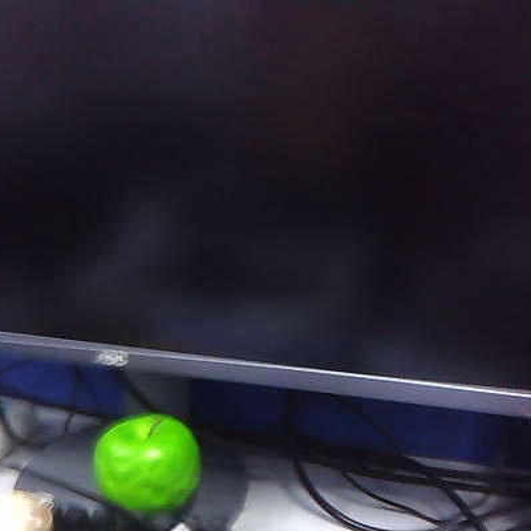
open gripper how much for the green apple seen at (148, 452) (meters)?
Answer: Maybe 0.077 meters.
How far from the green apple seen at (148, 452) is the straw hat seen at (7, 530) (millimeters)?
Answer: Just about 124 millimeters.
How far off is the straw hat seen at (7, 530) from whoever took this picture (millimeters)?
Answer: 329 millimeters.
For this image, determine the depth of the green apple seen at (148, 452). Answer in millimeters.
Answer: I'd say 433 millimeters.
